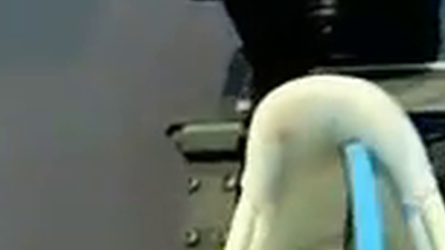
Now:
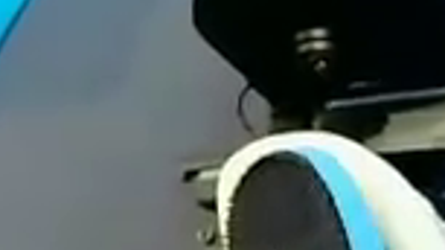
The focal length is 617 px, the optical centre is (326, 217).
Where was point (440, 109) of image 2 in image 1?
[410, 80]
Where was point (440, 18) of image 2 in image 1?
[431, 1]
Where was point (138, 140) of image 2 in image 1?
[96, 107]
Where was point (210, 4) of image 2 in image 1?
out of view
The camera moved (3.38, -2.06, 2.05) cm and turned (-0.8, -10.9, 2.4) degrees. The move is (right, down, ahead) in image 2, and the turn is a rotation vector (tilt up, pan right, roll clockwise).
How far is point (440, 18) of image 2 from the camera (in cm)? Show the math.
In image 1: (431, 1)
Lens distortion: too large to triangulate
Depth ≈ 14.9 cm
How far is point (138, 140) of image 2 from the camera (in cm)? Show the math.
In image 1: (96, 107)
Lens distortion: too large to triangulate
Depth ≈ 31.7 cm
